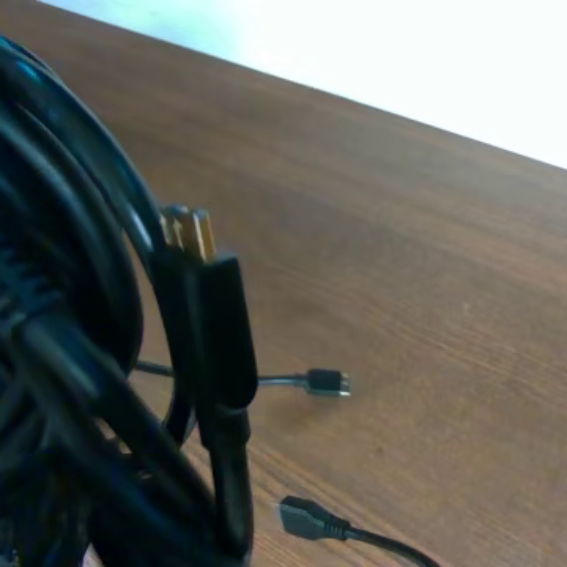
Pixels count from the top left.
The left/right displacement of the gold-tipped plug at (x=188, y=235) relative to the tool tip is 3.0 centimeters left.
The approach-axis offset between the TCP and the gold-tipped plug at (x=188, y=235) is 1.3 centimeters.
